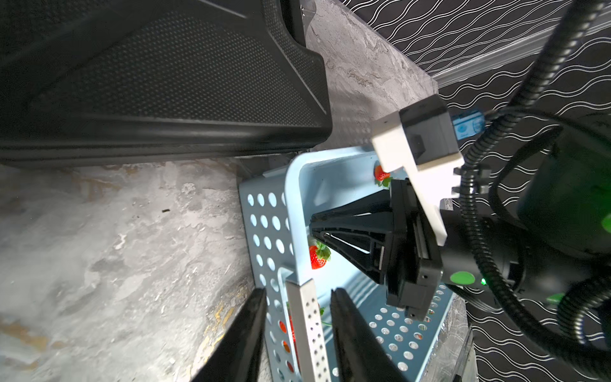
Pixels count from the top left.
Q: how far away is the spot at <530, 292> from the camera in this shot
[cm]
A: 16.6 centimeters
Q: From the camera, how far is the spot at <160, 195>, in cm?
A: 14.6 centimeters
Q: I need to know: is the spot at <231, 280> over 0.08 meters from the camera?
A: yep
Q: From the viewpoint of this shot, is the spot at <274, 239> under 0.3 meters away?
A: yep
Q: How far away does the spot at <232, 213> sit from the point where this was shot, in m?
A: 0.179 meters
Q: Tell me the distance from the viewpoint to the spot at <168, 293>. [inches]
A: 5.7 inches
